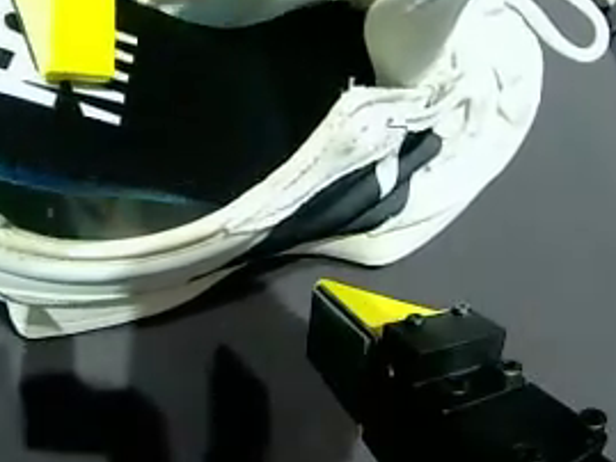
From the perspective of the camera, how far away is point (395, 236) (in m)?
0.21

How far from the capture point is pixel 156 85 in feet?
0.33

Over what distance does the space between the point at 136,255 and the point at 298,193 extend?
0.04 meters

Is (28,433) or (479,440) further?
(28,433)

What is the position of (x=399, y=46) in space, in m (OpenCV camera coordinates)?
(0.023, -0.041, 0.106)

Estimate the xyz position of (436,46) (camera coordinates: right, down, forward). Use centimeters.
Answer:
(3.3, -4.2, 11.0)

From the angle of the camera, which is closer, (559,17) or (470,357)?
(470,357)

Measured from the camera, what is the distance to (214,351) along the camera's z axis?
0.20 m

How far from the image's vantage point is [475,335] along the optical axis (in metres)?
0.08

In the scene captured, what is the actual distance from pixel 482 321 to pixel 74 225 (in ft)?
0.32

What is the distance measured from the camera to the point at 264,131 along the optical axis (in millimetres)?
122

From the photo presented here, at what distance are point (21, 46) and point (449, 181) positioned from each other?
16.5 centimetres

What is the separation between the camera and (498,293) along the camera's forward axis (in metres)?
0.24

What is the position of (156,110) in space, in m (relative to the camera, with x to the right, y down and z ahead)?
(-0.033, -0.026, 0.099)

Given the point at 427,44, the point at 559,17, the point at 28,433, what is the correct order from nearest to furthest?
1. the point at 427,44
2. the point at 28,433
3. the point at 559,17

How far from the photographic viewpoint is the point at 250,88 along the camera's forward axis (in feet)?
0.41

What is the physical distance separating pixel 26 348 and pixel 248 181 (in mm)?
129

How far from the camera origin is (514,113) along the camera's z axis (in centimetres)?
20.2

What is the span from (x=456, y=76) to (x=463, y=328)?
104mm

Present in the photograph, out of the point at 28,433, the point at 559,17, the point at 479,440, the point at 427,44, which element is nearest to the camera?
the point at 479,440

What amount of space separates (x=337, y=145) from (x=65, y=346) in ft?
0.46

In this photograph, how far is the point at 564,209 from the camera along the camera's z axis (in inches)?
10.45
